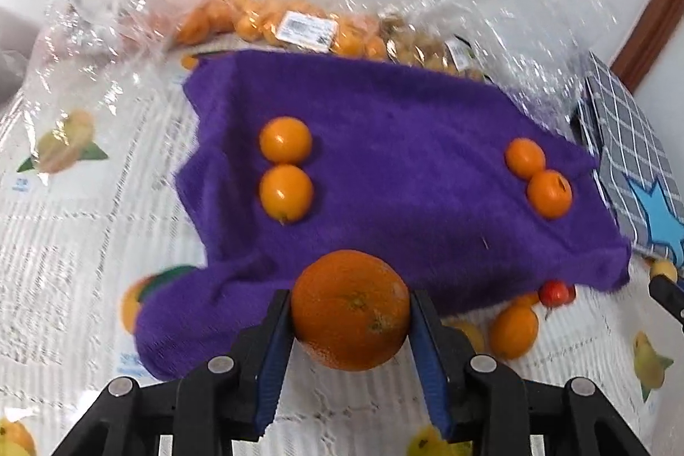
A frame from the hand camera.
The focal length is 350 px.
depth to the large round orange at (348, 302) (cm):
10.1
est. distance the large round orange at (348, 302) to the orange fruit at (550, 195) (cm):
23.1
required jaw opening for the large round orange at (348, 302) (cm):
3.8
